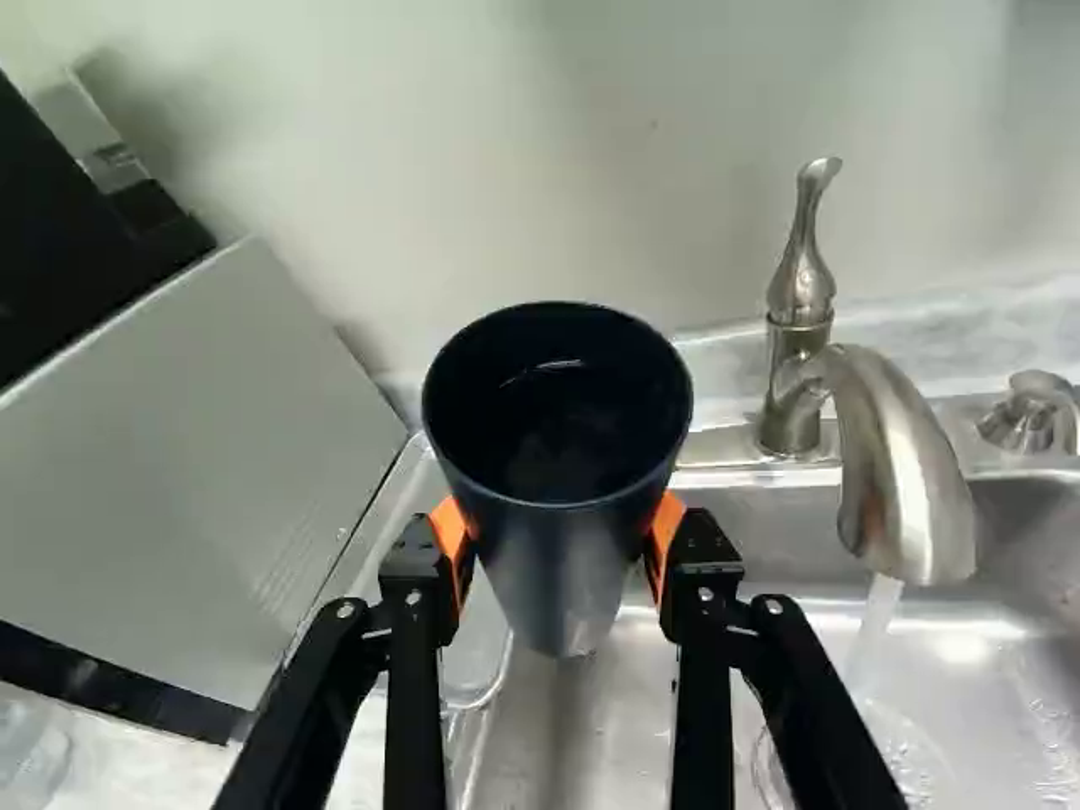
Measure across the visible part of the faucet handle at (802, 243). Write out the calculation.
Real size ≈ 11.3 cm
Edges: (800, 324), (806, 163)
Apparent size = √((806 − 800)² + (324 − 163)²) = 161 px
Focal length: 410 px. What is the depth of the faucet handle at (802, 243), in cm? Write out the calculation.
Distance from the camera = focal length × real size / apparent size = 410 × 11.3 / 161 = 28.8 cm
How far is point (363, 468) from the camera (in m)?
0.492
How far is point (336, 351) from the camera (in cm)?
47.0
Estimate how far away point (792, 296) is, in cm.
30.9
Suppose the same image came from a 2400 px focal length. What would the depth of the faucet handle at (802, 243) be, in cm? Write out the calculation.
Distance from the camera = focal length × real size / apparent size = 2400 × 11.3 / 161 = 168.4 cm
